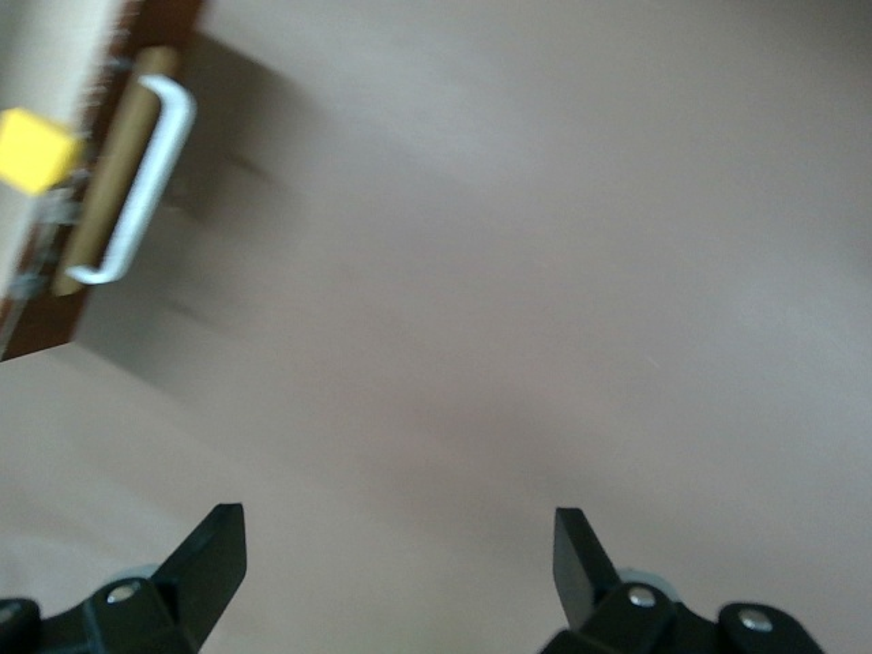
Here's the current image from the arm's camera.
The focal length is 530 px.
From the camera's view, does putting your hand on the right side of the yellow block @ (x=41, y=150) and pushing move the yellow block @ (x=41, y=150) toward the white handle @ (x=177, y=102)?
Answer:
No
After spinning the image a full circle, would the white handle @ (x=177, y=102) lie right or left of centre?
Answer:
Left
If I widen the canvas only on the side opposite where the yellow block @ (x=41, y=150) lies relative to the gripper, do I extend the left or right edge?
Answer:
Right
